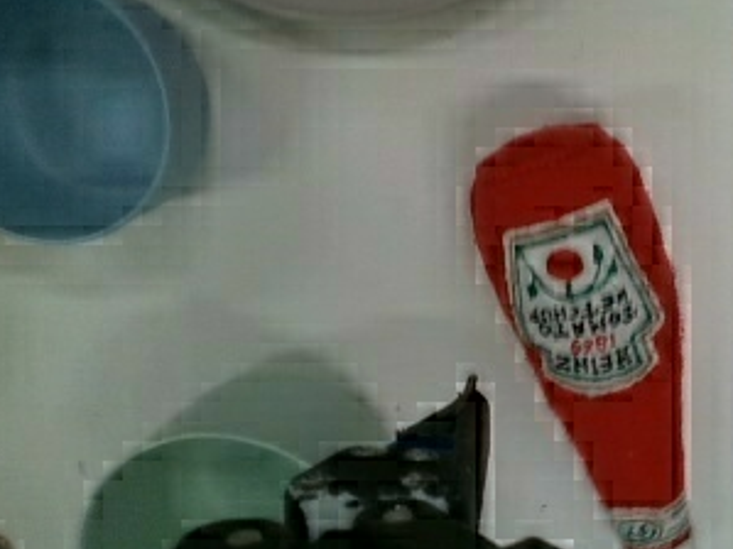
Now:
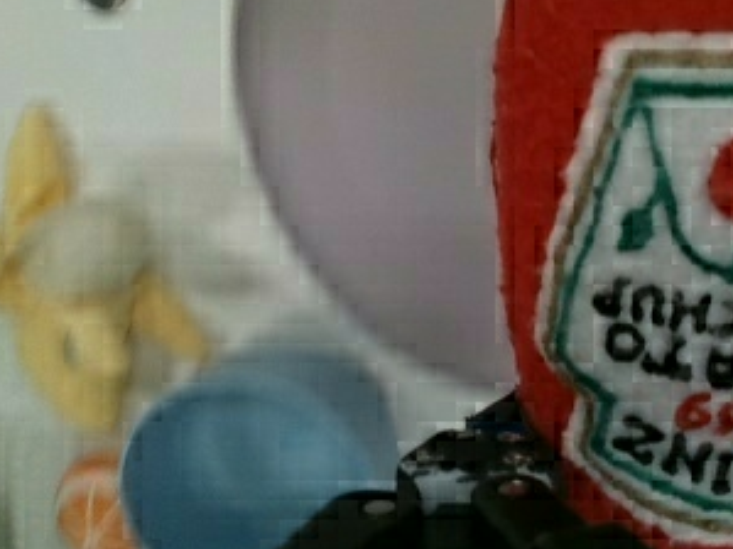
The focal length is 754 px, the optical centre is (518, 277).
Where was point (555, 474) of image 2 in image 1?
on the gripper
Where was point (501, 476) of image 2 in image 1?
on the gripper
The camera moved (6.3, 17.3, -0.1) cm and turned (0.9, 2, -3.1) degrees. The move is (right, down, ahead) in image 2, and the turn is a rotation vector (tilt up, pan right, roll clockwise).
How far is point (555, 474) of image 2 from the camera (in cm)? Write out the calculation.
In image 1: it moves with the camera, so can't triangulate
Depth ~ 11.8 cm
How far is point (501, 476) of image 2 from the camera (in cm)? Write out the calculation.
In image 1: it moves with the camera, so can't triangulate
Depth ~ 11.3 cm
